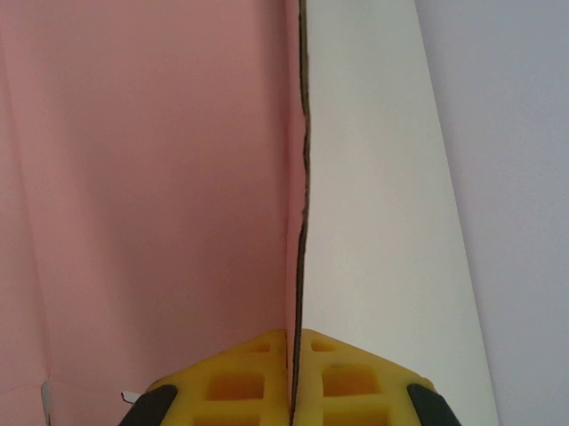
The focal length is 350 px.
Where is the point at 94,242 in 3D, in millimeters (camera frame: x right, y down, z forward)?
(-86, 14, 155)

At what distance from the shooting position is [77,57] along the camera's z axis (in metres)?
0.153

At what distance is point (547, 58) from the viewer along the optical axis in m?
0.396

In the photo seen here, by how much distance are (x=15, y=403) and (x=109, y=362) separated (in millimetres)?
34

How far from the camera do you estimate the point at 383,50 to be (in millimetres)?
359

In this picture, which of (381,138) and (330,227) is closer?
(330,227)

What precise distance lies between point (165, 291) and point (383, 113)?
0.271 metres

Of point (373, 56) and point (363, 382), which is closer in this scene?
point (363, 382)

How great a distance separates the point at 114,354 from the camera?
155mm

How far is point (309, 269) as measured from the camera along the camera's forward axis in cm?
24.5

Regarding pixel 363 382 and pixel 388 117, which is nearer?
pixel 363 382

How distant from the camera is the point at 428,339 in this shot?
14.34 inches

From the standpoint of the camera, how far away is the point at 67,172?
149 mm

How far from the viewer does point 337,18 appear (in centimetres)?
30.3

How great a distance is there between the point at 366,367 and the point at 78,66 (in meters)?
0.167

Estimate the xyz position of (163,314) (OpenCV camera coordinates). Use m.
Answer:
(-0.060, 0.050, 0.168)

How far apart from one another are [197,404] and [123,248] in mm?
120
